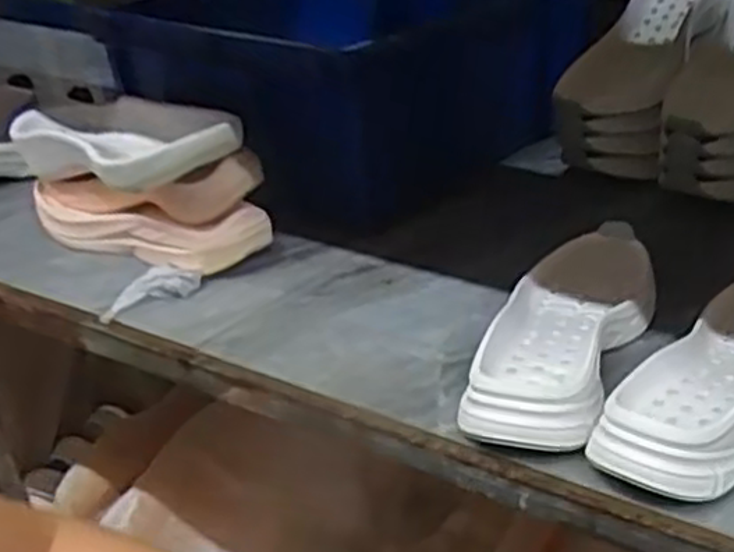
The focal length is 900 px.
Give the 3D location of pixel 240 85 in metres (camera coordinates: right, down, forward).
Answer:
(-0.114, -0.179, 0.919)

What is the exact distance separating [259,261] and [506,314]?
0.260 metres

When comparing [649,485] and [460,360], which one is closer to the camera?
[649,485]

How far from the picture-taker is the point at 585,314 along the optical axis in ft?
2.188

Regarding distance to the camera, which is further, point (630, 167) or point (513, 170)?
point (513, 170)

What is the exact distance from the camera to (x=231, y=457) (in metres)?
1.300

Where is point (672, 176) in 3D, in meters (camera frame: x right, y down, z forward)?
(0.296, -0.099, 0.846)

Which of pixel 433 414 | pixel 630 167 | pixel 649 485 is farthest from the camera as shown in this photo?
pixel 630 167

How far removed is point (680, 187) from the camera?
0.849m

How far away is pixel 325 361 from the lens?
0.680 meters

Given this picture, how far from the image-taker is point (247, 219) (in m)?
0.824

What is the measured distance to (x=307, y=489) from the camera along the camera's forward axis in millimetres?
1294

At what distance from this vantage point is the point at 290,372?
0.675 m

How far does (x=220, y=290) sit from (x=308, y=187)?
19.3 centimetres

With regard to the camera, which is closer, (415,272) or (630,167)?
(415,272)

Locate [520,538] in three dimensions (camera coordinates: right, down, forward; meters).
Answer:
(0.158, 0.275, 0.915)

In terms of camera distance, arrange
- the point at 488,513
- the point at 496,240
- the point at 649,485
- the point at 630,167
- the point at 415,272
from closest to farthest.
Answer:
the point at 649,485, the point at 415,272, the point at 630,167, the point at 496,240, the point at 488,513

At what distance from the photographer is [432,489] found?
143.3cm

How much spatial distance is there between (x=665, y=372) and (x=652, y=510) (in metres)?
0.100

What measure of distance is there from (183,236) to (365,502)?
2.524 feet

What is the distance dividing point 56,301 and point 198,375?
6.67 inches

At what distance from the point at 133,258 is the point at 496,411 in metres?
0.450

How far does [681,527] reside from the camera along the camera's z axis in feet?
1.603
